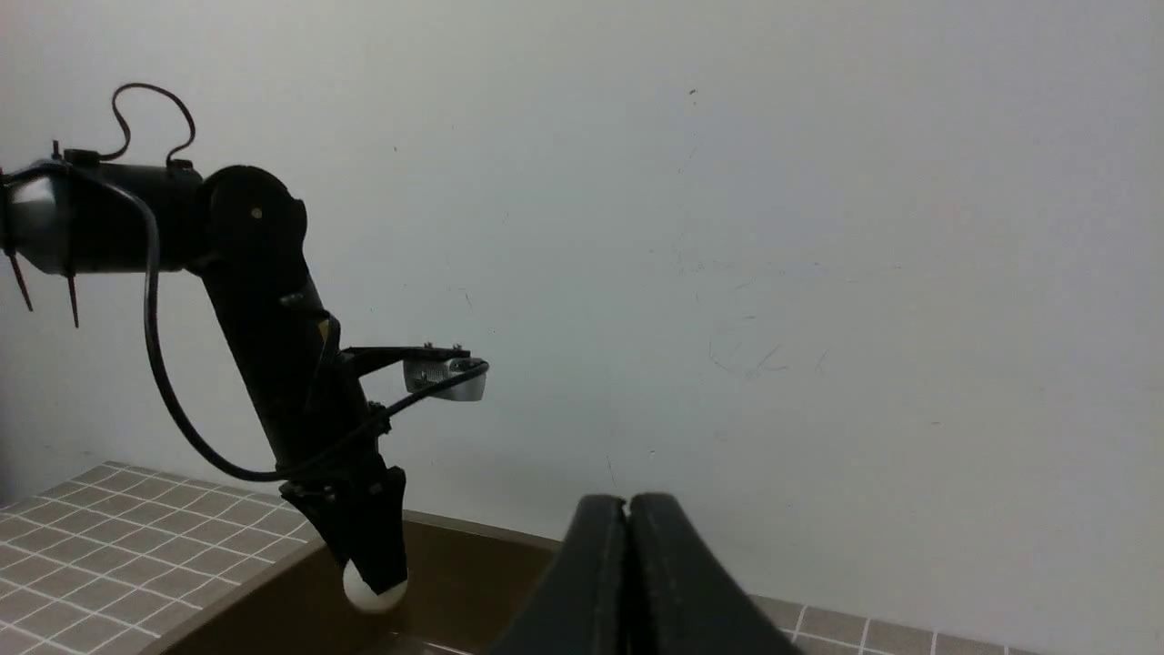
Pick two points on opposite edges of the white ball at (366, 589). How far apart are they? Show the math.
Actual span ≈ 3.7 cm
Opposite edges: (343, 581), (400, 601)
Span in pixels = √((400 − 343)² + (601 − 581)²) = 60 px
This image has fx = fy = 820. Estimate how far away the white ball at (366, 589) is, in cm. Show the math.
Distance = focal length × actual span ÷ span in pixels = 820 × 3.7 ÷ 60 = 50.6 cm
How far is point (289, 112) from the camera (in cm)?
72.4
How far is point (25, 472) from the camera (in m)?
1.077
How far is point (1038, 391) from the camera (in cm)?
53.6
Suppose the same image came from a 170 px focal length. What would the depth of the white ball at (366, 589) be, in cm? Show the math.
Distance = focal length × actual span ÷ span in pixels = 170 × 3.7 ÷ 60 = 10.5 cm
